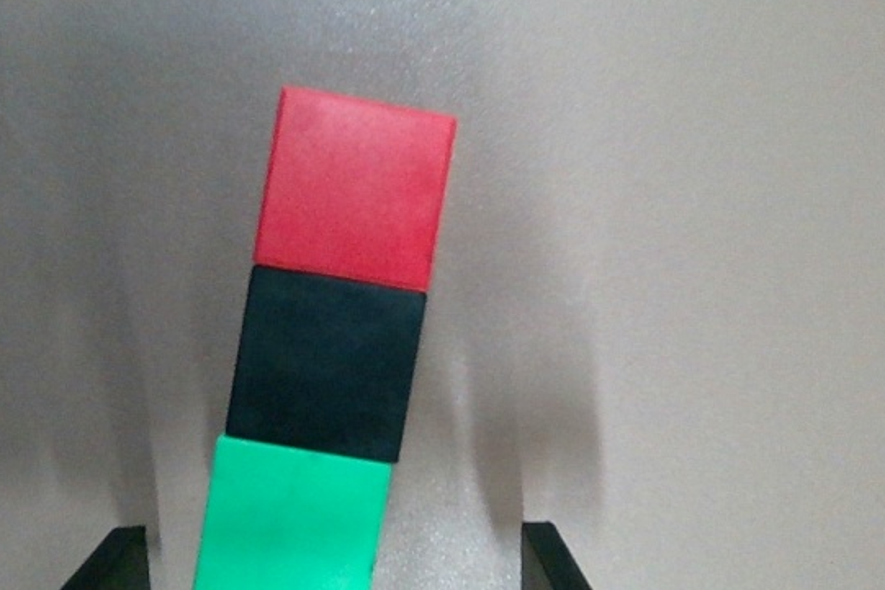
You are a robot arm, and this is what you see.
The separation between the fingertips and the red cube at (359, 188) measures 10 centimeters.
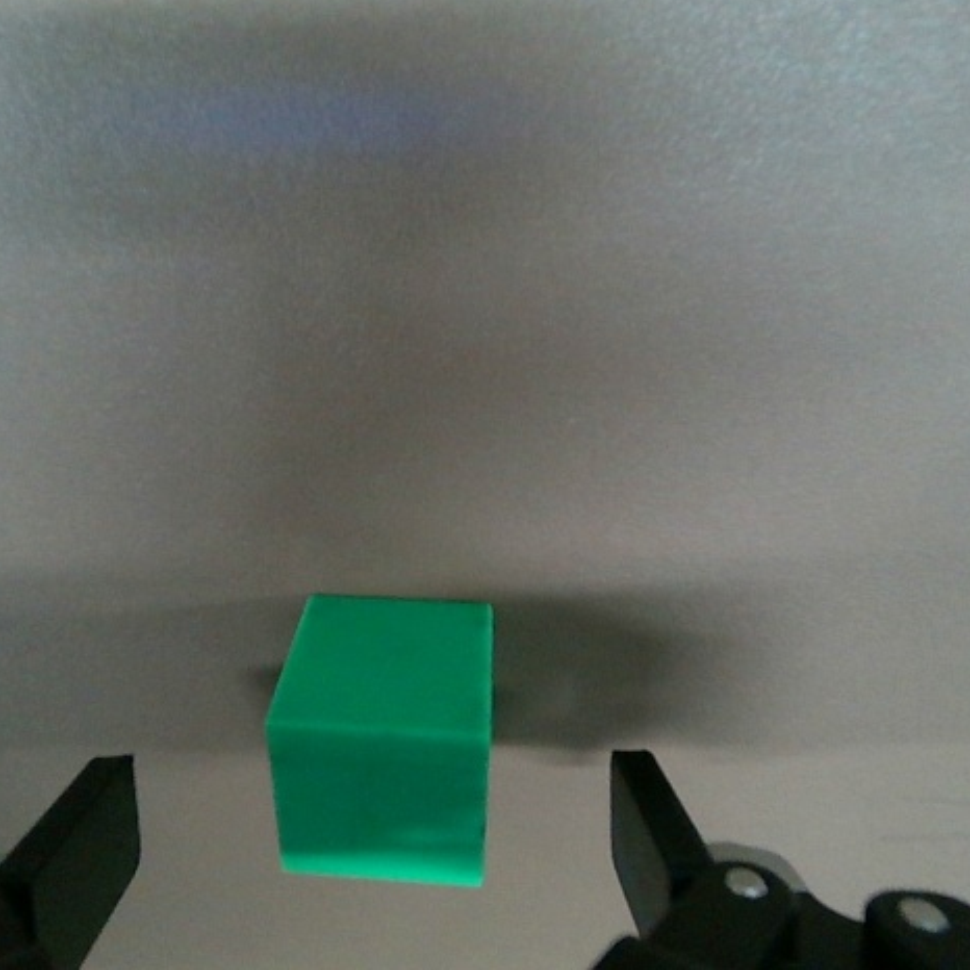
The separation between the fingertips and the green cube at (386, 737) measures 4 centimeters.
